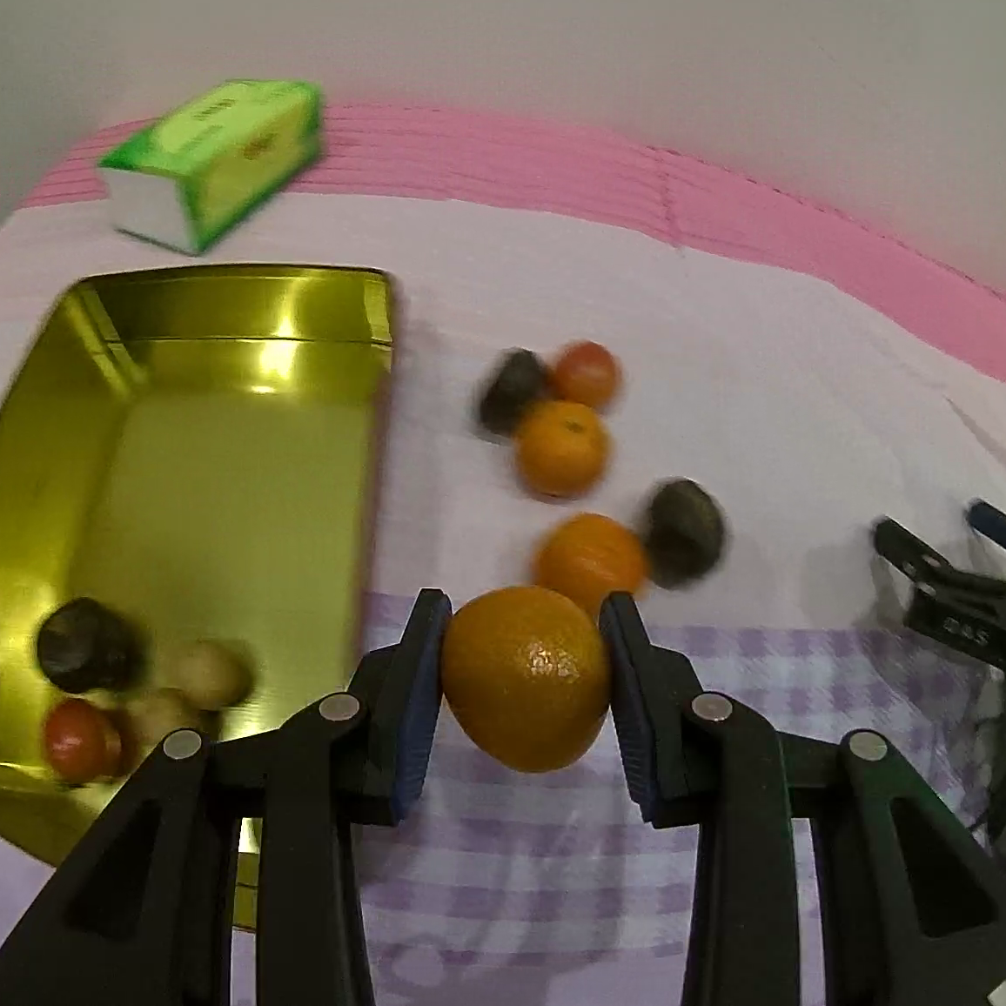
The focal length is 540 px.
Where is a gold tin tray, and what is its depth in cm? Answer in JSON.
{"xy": [179, 460], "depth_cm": 19.7}
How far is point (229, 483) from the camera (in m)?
0.197
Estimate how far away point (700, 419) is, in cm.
25.3
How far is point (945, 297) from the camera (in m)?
0.382
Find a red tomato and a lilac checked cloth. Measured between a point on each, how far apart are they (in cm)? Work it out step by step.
Red tomato: pixel (585, 374), depth ≈ 22.1 cm
Lilac checked cloth: pixel (503, 868), depth ≈ 14.7 cm
Offset across the image ≈ 17.9 cm
Depth offset = 22.1 − 14.7 = 7.4 cm
Distance = √(offset across the image² + depth offset²) = √(17.9² + 7.4²) = 19.4 cm
